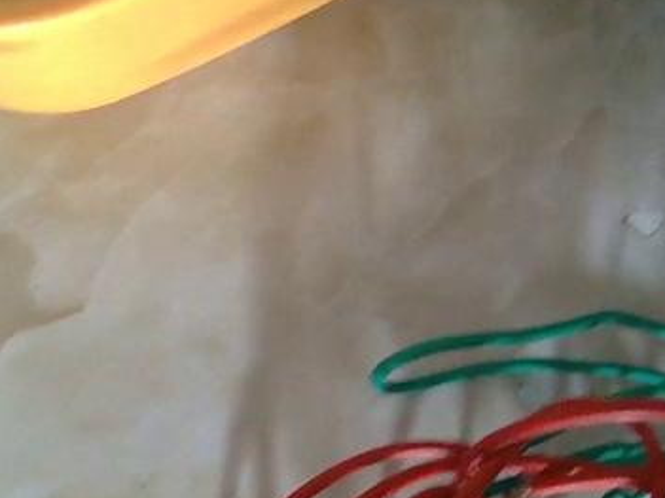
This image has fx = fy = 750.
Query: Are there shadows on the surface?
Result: Yes, soft dark ones.
Query: Less than 11 cm between the lens and the desk at pixel (107, 377)? Return a boolean.
Result: false
Query: How far into the scene is point (163, 262), counting from the camera (centimetres)? Digits only.
Result: 16.8
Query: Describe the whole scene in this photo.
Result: Thin loops of red and green cord-like material lie bunched together on a mottled, beige-grey surface. A smooth, glossy yellow-orange object with a rounded edge reaches in at the top left. Soft shadows fall across the surface.
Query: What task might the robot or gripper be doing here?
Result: Possibly handling or sorting the stringy loops
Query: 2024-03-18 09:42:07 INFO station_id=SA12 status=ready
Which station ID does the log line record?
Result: The log line records station ID SA12.
